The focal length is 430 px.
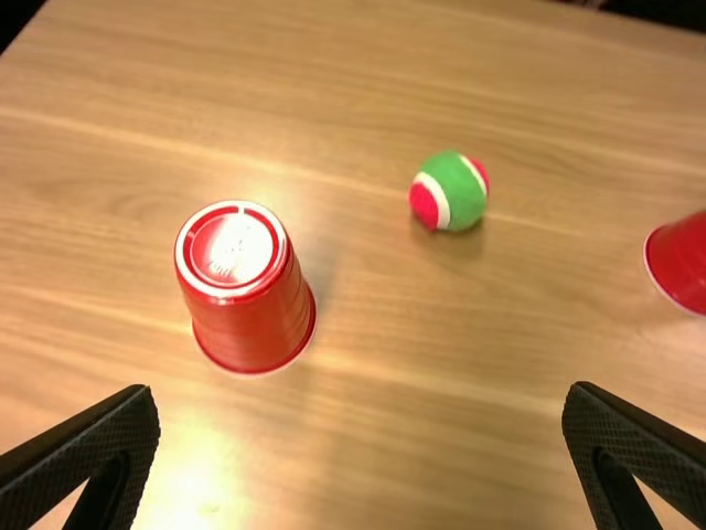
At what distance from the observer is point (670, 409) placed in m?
0.336

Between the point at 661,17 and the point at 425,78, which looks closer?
the point at 425,78

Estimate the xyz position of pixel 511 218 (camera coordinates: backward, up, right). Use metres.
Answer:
(-0.398, 0.042, 0.143)

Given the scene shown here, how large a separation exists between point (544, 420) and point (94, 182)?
41.4cm

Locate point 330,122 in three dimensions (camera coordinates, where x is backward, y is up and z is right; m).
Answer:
(-0.426, 0.139, -0.026)

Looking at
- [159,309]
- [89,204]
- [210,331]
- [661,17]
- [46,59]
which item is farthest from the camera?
[661,17]

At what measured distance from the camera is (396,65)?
18.53 inches

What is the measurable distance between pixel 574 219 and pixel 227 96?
35.6 centimetres

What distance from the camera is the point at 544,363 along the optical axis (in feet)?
1.119

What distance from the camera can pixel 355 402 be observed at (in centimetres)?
31.3

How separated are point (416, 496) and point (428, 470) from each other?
1.8 cm

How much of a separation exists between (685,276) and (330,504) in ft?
1.118

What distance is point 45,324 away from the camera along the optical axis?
1.028 feet

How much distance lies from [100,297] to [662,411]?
44.3cm

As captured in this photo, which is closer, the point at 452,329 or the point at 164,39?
the point at 452,329

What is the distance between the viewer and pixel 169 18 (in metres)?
0.465

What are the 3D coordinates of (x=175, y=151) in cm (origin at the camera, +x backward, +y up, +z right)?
(-39.1, 10.1, -16.5)

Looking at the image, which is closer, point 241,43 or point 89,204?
point 89,204

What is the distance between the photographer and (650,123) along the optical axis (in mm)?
474

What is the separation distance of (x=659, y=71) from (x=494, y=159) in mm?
276

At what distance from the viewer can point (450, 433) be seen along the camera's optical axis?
310mm

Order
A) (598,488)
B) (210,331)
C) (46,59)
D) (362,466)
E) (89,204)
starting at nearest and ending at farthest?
(598,488), (210,331), (362,466), (89,204), (46,59)

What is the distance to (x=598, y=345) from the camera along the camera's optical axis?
0.353 metres
